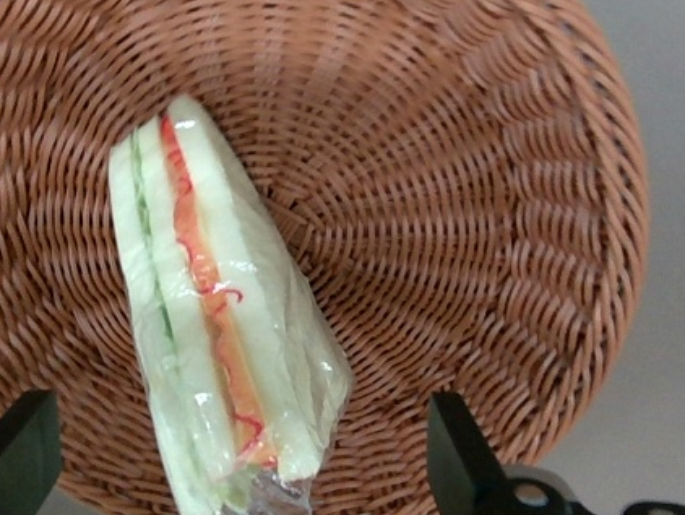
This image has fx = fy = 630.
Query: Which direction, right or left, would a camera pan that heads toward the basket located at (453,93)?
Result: Right.
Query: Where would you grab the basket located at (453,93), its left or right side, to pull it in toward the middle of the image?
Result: Left.
